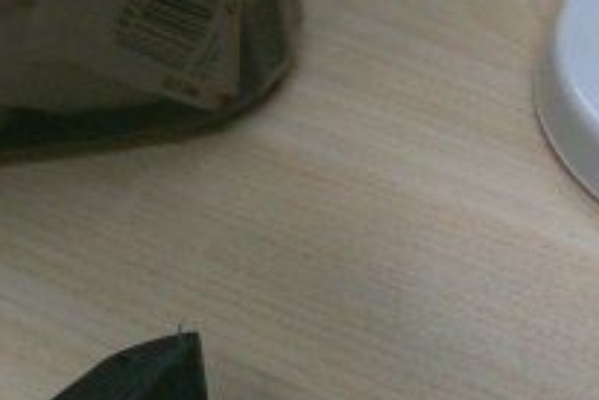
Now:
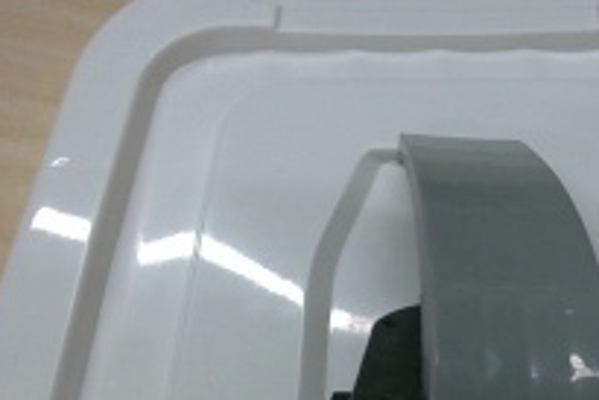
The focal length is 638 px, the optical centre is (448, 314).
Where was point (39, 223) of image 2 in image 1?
out of view
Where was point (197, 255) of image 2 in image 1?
out of view
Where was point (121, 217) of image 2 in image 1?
out of view
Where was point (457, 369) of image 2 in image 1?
out of view
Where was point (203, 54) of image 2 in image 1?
out of view
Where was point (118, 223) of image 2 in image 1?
out of view
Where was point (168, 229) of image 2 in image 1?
out of view
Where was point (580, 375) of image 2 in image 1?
out of view
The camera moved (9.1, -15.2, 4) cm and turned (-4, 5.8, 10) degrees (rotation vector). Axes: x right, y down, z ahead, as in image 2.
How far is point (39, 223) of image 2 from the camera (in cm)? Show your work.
Same point in image 1: out of view, so can't triangulate
Depth ≈ 14.0 cm
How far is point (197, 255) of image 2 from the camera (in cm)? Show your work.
Same point in image 1: out of view, so can't triangulate
Depth ≈ 13.8 cm
